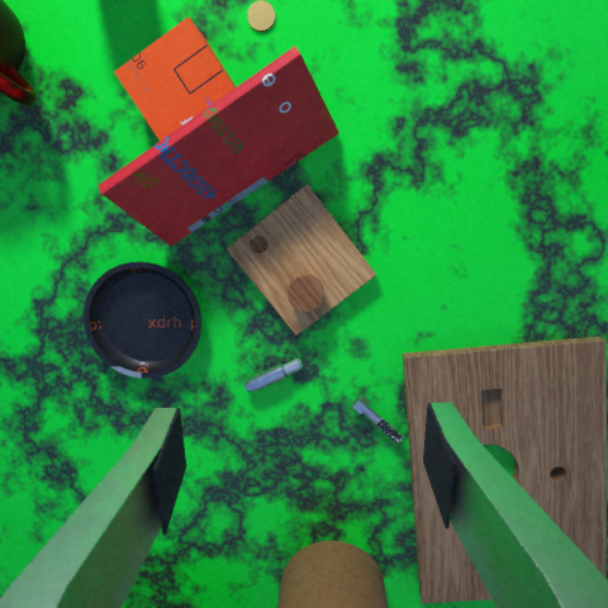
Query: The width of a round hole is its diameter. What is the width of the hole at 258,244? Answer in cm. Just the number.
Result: 1.3
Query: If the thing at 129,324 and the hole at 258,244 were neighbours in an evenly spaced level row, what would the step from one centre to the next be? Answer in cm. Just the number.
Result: 10.3
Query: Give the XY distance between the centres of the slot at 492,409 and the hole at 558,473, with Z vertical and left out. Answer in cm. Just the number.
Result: 7.2
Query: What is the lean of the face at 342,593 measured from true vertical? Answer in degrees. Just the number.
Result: 1
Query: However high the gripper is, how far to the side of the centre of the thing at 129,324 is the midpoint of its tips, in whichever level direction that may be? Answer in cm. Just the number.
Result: 13.0
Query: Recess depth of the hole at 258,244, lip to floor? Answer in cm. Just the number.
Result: 0.7
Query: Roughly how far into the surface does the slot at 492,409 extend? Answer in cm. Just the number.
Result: 0.6
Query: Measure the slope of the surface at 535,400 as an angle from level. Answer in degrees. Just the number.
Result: 0
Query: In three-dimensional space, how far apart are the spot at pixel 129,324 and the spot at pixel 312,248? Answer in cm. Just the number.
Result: 15.0
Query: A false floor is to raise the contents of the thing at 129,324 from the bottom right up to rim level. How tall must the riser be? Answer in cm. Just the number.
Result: 1.1
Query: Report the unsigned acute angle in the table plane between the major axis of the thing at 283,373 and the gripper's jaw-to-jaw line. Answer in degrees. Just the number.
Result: 25
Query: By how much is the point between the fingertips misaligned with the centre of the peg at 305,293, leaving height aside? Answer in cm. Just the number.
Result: 1.5
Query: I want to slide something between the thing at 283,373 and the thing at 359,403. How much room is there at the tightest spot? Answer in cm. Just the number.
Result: 4.7
